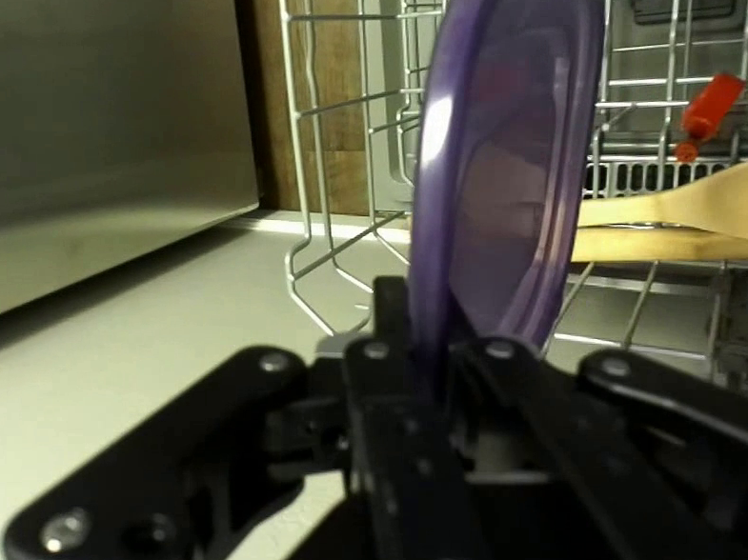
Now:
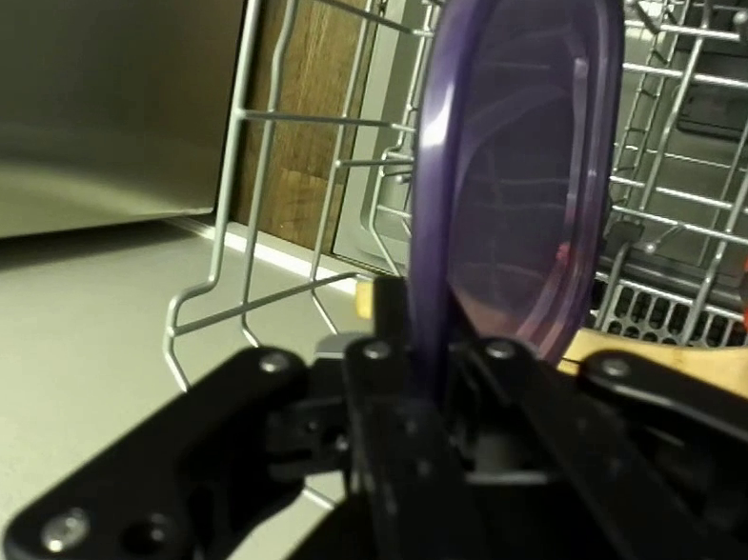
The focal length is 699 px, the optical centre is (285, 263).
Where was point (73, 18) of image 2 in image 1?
[109, 76]
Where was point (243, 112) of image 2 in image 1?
[301, 114]
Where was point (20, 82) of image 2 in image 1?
[83, 141]
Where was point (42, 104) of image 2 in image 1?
[103, 154]
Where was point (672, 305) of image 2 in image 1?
[644, 167]
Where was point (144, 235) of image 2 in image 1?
[209, 241]
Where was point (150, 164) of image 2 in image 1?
[197, 179]
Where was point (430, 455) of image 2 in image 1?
on the gripper
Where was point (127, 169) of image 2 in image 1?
[180, 189]
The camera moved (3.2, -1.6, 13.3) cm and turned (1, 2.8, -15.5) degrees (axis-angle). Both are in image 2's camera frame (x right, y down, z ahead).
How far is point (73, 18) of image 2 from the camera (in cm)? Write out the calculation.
Match in image 1: (109, 76)
Lens distortion: small
With the camera's turn undone = (109, 76) rotated by (-1, -2.8, 15.5) degrees = (129, 42)
Parallax in x = 129 − 73 = 56 px
Pixels from centre = 129 − 285 = -156 px
Depth = (focal length × move right − pixels from centre × move ahead) ÷ parallax = (699 × 3.2 − (-156) × 13.3) ÷ 56 = (2236.8 − (-2074.8)) ÷ 56 = 4311.6 ÷ 56 = 77.0 cm
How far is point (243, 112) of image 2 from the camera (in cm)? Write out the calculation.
Match in image 1: (301, 114)
Lens distortion: small
With the camera's turn undone = (301, 114) rotated by (-1, -2.8, 15.5) degrees = (305, 132)
Parallax in x = 305 − 243 = 62 px
Pixels from centre = 305 − 285 = 20 px
Depth = (focal length × move right − pixels from centre × move ahead) ÷ parallax = (699 × 3.2 − 20 × 13.3) ÷ 62 = (2236.8 − 266) ÷ 62 = 1970.8 ÷ 62 = 31.8 cm
